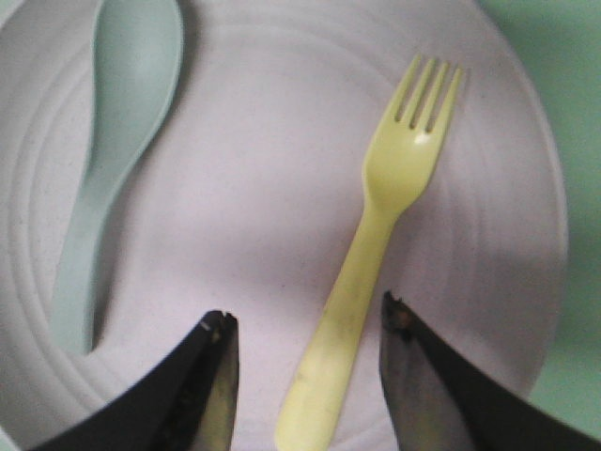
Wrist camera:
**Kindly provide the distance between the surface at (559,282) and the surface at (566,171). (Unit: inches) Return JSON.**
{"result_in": 2}

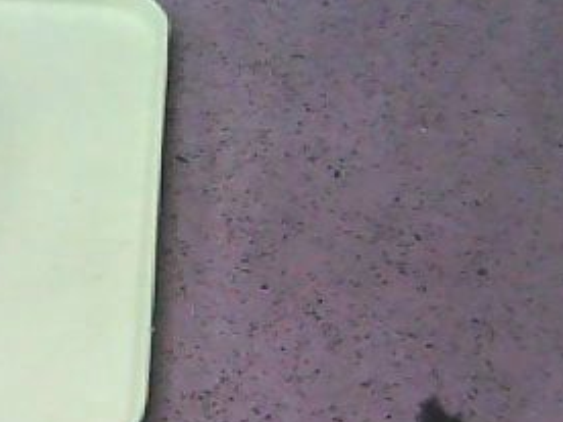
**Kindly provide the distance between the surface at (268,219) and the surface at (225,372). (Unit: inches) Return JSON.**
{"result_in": 3}

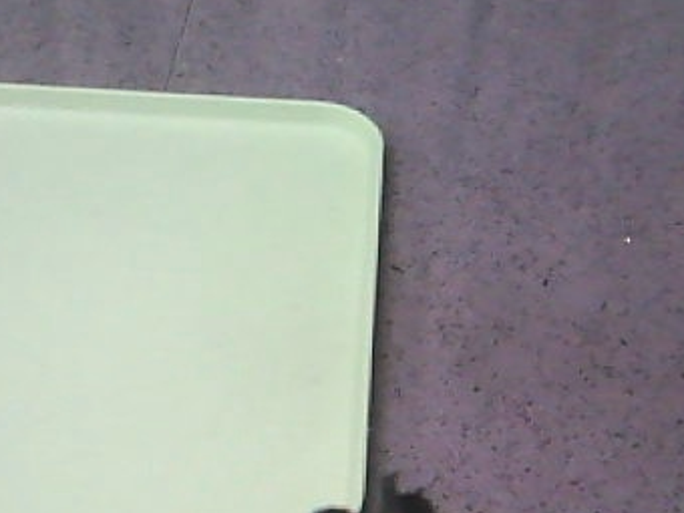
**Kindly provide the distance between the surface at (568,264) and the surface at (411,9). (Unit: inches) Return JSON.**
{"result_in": 9}

